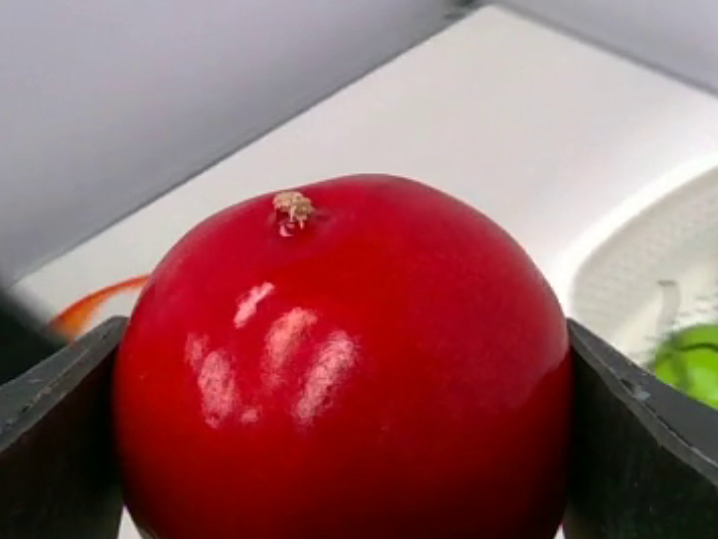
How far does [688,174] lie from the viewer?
533mm

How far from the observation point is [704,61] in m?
0.731

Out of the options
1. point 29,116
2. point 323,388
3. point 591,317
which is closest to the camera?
point 323,388

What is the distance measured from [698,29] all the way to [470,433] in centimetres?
72.5

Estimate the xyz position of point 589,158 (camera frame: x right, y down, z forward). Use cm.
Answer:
(20.4, -9.8, 69.2)

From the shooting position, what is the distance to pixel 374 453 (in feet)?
0.324

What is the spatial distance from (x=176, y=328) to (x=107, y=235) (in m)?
0.657

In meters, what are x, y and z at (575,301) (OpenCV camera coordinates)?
(0.135, 0.020, 0.492)

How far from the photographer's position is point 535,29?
84.7 centimetres

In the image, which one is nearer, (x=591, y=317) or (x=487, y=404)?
(x=487, y=404)

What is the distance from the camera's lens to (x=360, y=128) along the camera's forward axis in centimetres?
77.9

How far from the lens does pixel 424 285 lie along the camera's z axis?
0.107 m

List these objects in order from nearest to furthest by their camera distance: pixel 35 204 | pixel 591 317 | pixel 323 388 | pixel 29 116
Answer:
pixel 323 388, pixel 591 317, pixel 29 116, pixel 35 204

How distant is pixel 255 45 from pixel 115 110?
16.2 centimetres

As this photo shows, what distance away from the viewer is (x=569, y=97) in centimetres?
75.6

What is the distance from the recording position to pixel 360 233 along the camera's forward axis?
0.364 feet

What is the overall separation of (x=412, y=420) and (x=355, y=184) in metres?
0.040

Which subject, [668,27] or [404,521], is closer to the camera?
[404,521]

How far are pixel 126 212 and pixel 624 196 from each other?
478 millimetres

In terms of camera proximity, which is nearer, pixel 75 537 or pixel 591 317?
pixel 75 537

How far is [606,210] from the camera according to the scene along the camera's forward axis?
0.643 meters

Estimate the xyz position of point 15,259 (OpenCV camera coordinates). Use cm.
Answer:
(-34.0, -1.0, 78.2)

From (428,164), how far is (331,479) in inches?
25.14
